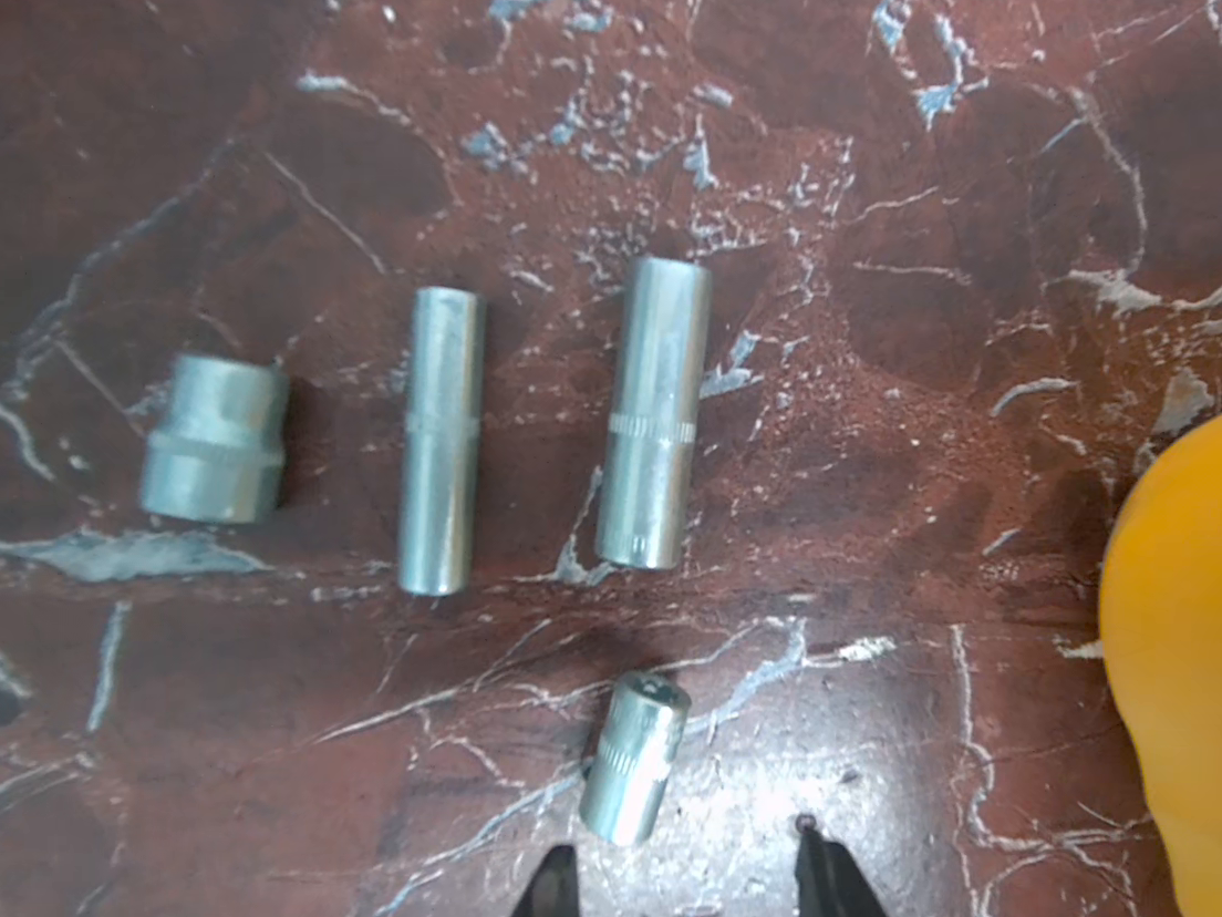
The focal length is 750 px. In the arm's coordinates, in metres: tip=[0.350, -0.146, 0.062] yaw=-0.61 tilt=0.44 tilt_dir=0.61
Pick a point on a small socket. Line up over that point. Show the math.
Small socket: pixel (634, 765)
Spot straight below the gripper: (664, 757)
Error right in the image ≈ -0.004 m
Error up in the image ≈ -0.001 m
Image right, in the arm's axes = (cos(yaw), sin(yaw)) = (cos(-0.61), sin(-0.61)) = (0.820, -0.573)
Image up, in the arm's axes = (-sin(yaw), cos(yaw)) = (0.573, 0.820)
Move = error right × image right + error up × image up = -0.004 × (0.820, -0.573) + (-0.001) × (0.573, 0.820) = (-0.004, 0.001) m
Goal = tip + move = (0.350, -0.146) + (-0.004, 0.001) = (0.346, -0.145) m
Distance to move = √((-0.004)² + 0.001²) = 0.004 m
Already lined up (within 0.02 m)? 0.004 < 0.02, so yes
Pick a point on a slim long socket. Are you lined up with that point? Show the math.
Slim long socket: pixel (439, 443)
Spot straight below the gripper: (664, 757)
Error right in the image ≈ -0.036 m
Error up in the image ≈ 0.051 m
Image right, in the arm's axes = (cos(yaw), sin(yaw)) = (cos(-0.61), sin(-0.61)) = (0.820, -0.573)
Image up, in the arm's axes = (-sin(yaw), cos(yaw)) = (0.573, 0.820)
Move = error right × image right + error up × image up = -0.036 × (0.820, -0.573) + 0.051 × (0.573, 0.820) = (0.000, 0.062) m
Goal = tip + move = (0.350, -0.146) + (0.000, 0.062) = (0.350, -0.084) m
Distance to move = √(0.000² + 0.062²) = 0.062 m
Lined up (within 0.02 m)? 0.062 ≥ 0.02, so no
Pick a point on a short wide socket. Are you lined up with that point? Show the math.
Short wide socket: pixel (215, 455)
Spot straight below the gripper: (664, 757)
Error right in the image ≈ -0.067 m
Error up in the image ≈ 0.050 m
Image right, in the arm's axes = (cos(yaw), sin(yaw)) = (cos(-0.61), sin(-0.61)) = (0.820, -0.573)
Image up, in the arm's axes = (-sin(yaw), cos(yaw)) = (0.573, 0.820)
Move = error right × image right + error up × image up = -0.067 × (0.820, -0.573) + 0.050 × (0.573, 0.820) = (-0.026, 0.079) m
Goal = tip + move = (0.350, -0.146) + (-0.026, 0.079) = (0.324, -0.067) m
Distance to move = √((-0.026)² + 0.079²) = 0.083 m
Lined up (within 0.02 m)? 0.083 ≥ 0.02, so no
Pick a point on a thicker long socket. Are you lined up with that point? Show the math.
Thicker long socket: pixel (652, 414)
Spot straight below the gripper: (664, 757)
Error right in the image ≈ -0.001 m
Error up in the image ≈ 0.054 m
Image right, in the arm's axes = (cos(yaw), sin(yaw)) = (cos(-0.61), sin(-0.61)) = (0.820, -0.573)
Image up, in the arm's axes = (-sin(yaw), cos(yaw)) = (0.573, 0.820)
Move = error right × image right + error up × image up = -0.001 × (0.820, -0.573) + 0.054 × (0.573, 0.820) = (0.030, 0.045) m
Goal = tip + move = (0.350, -0.146) + (0.030, 0.045) = (0.380, -0.101) m
Distance to move = √(0.030² + 0.045²) = 0.054 m
Lined up (within 0.02 m)? 0.054 ≥ 0.02, so no
